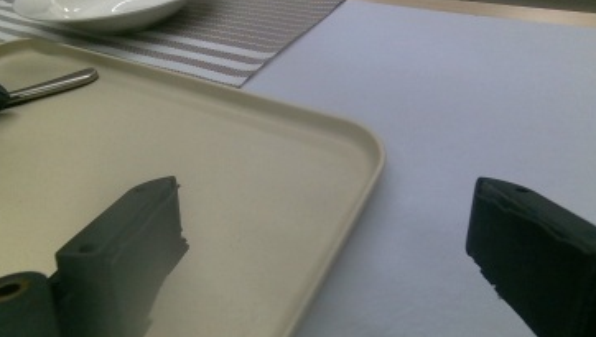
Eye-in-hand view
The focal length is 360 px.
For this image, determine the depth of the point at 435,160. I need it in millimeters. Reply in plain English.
The camera is 200 millimeters from the point at 435,160.
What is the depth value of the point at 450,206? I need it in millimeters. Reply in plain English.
Somewhere near 177 millimeters.
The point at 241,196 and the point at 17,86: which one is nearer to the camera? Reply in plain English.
The point at 241,196, it seems.
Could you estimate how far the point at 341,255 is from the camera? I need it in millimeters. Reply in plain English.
159 millimeters from the camera.
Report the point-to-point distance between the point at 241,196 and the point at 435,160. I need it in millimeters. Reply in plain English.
Approximately 109 millimeters.
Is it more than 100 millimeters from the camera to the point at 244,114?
yes
